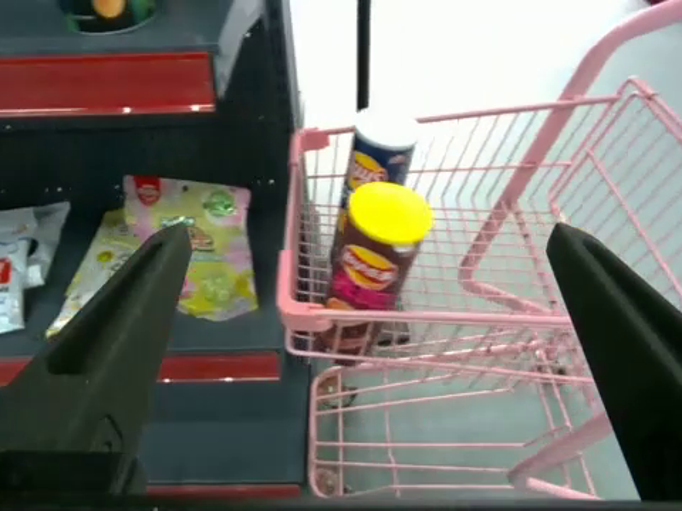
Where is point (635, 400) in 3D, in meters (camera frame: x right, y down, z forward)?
(0.055, 0.027, 0.089)

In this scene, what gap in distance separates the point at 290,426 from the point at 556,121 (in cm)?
75.6

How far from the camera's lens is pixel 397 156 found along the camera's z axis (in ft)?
1.544

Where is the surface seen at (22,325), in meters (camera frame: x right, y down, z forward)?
(-0.467, 0.103, 0.673)

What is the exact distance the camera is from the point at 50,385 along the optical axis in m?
0.074

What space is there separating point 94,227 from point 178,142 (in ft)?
0.748

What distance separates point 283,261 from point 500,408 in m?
0.874

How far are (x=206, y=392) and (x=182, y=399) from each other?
5.4 cm

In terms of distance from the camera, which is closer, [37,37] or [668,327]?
[668,327]

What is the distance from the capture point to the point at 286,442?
95.9 cm

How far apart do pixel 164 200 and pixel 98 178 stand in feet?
0.895

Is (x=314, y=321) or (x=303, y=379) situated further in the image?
(x=303, y=379)

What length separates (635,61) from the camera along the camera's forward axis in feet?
8.357

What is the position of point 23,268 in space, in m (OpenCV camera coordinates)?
(-0.485, 0.021, 0.702)

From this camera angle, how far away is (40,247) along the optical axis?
2.458ft

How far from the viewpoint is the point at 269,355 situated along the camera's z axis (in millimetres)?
646

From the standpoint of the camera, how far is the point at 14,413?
0.069m

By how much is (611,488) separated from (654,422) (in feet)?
3.916

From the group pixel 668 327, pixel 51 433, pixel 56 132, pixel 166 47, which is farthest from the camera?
pixel 56 132

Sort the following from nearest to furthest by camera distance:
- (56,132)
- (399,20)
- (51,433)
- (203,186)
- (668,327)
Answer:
1. (51,433)
2. (668,327)
3. (203,186)
4. (56,132)
5. (399,20)

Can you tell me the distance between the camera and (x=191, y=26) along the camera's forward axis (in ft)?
1.123

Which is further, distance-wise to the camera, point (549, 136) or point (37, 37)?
point (549, 136)

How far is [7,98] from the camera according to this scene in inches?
13.17
